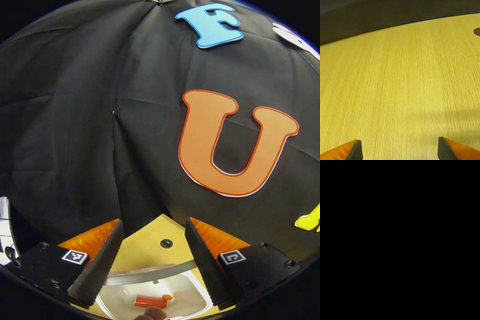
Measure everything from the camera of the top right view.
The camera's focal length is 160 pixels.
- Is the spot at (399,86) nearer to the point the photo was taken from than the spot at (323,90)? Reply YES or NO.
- YES
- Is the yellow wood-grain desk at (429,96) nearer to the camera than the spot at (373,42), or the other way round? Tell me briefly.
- It's the yellow wood-grain desk at (429,96).
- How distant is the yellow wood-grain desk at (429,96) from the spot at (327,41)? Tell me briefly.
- 58.4 centimetres
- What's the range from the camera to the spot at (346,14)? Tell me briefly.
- About 57.0 centimetres.
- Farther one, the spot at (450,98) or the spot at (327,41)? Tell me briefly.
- Probably the spot at (327,41).
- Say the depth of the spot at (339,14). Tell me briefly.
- Its depth is about 56.5 centimetres.
